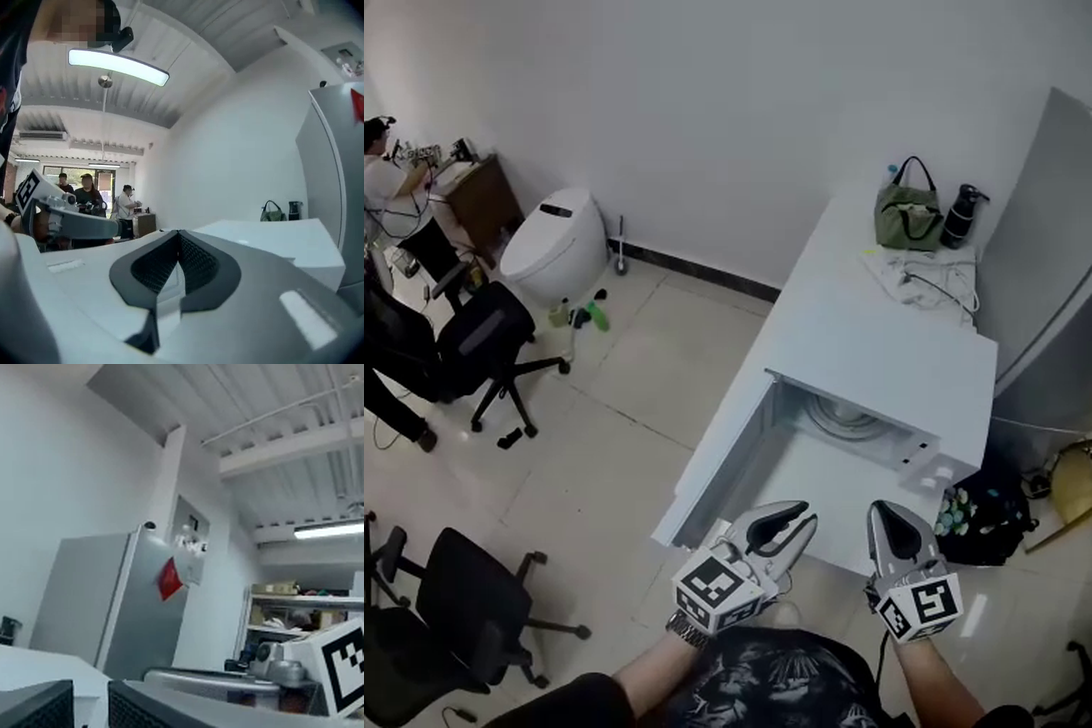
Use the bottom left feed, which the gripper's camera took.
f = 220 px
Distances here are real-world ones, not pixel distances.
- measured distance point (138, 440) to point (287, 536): 2.50 metres
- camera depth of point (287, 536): 3.30 metres
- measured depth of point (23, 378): 1.02 metres
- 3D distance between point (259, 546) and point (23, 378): 3.65 metres
